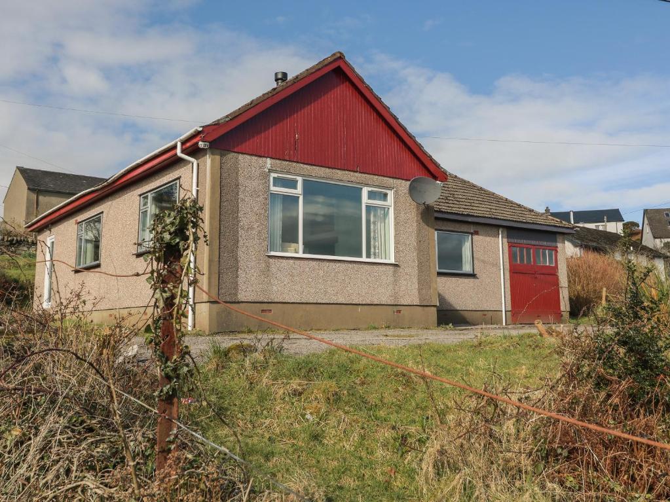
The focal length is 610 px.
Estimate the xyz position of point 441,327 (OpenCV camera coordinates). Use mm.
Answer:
(2133, 1531, 12186)

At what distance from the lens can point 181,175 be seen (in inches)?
421

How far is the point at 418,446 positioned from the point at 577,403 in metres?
1.09

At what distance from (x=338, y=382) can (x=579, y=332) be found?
6.74ft

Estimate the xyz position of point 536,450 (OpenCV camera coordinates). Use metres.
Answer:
(1.24, 1.23, 3.75)

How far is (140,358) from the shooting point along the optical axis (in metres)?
5.84

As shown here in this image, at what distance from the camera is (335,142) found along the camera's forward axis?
38.0 ft

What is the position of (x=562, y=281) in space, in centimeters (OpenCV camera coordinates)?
(608, 82, 1628)

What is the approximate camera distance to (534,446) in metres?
3.77

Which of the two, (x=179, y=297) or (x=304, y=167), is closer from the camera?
(x=179, y=297)

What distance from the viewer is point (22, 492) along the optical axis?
3.16 m

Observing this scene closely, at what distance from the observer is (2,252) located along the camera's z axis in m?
5.34

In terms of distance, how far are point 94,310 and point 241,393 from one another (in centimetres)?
966

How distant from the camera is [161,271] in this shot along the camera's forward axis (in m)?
3.22

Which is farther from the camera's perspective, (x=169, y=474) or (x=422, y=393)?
(x=422, y=393)

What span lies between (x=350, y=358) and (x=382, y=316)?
5530 millimetres

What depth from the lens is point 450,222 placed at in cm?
1437

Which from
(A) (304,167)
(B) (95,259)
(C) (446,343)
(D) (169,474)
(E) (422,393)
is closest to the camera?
(D) (169,474)

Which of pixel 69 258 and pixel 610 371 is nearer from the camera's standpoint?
pixel 610 371

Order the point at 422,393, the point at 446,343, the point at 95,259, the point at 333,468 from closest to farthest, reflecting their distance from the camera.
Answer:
the point at 333,468
the point at 422,393
the point at 446,343
the point at 95,259

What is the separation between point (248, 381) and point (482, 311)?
34.2 ft

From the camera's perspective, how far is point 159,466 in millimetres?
3127

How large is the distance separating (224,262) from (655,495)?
24.6 feet
